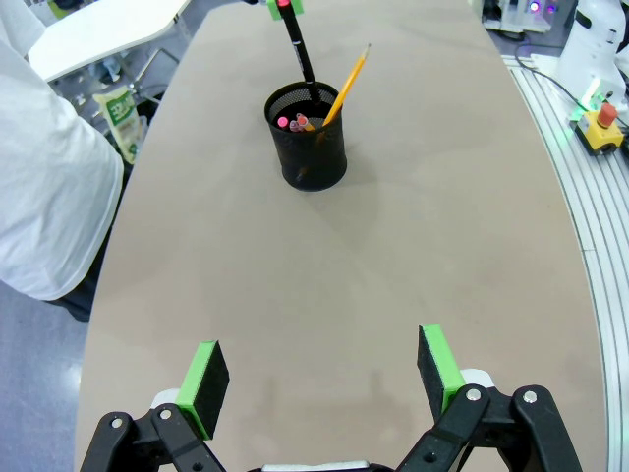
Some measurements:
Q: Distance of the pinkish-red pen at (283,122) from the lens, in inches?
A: It's roughly 14.0 in from the lens.
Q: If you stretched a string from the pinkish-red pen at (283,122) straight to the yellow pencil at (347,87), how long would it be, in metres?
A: Somewhere around 0.076 m.
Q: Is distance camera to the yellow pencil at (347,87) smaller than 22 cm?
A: No
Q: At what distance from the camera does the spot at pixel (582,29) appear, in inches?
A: Close to 19.1 in.
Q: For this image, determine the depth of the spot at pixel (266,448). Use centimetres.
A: 30.0 cm, roughly.
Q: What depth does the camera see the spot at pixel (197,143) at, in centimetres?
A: 48.9 cm or so.
